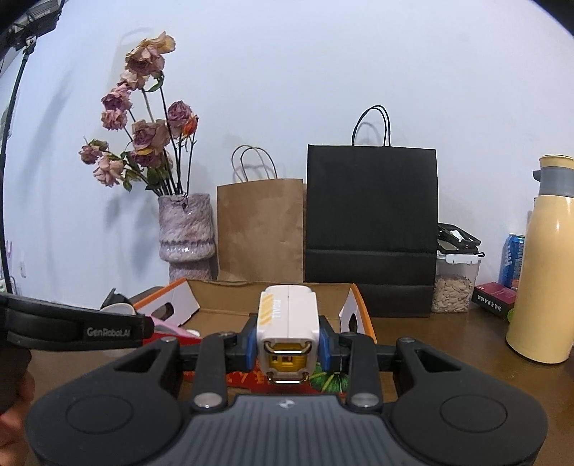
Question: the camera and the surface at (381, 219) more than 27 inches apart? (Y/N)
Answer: N.

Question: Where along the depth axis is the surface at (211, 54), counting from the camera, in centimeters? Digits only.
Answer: 54.6

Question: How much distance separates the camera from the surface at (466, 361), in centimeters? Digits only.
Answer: 29.9

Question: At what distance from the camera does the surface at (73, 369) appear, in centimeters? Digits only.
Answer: 26.2

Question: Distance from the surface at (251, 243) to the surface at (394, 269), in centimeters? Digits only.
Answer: 29.2

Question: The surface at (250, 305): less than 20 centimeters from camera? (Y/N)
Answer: N.

